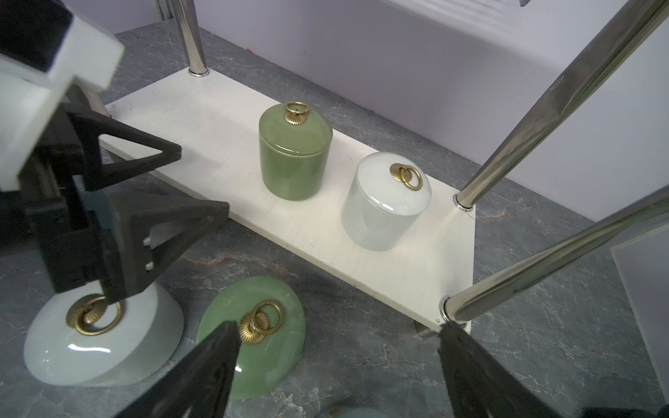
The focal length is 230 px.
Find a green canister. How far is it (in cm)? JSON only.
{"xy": [296, 131], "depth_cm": 22.7}
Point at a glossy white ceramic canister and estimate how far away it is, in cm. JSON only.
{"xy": [117, 357], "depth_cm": 15.7}
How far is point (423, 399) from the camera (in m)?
0.25
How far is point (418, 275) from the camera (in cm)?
26.3
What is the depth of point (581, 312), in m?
0.36
